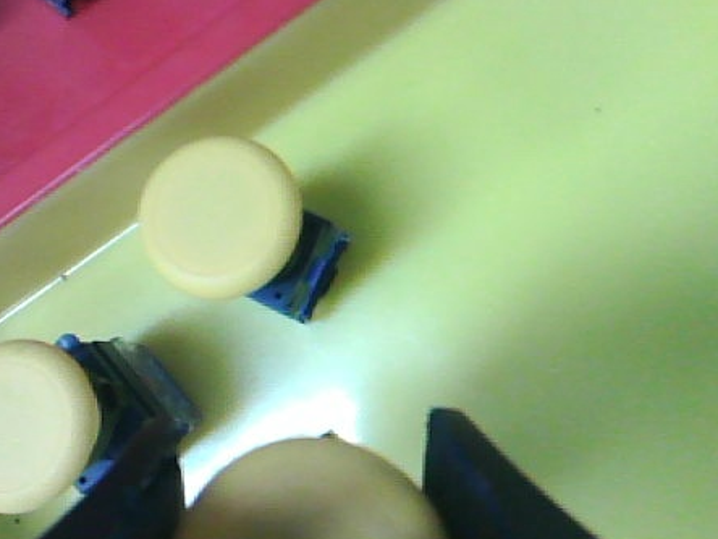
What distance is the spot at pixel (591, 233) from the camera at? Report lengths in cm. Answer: 23.8 cm.
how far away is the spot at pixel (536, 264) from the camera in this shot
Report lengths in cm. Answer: 23.9 cm.
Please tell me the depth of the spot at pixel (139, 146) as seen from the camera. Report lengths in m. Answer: 0.237 m.
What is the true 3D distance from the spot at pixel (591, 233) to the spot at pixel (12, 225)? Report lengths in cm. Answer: 17.2 cm.
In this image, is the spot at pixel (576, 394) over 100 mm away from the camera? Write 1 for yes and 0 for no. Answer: 1
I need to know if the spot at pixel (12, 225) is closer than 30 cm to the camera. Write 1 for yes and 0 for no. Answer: 1
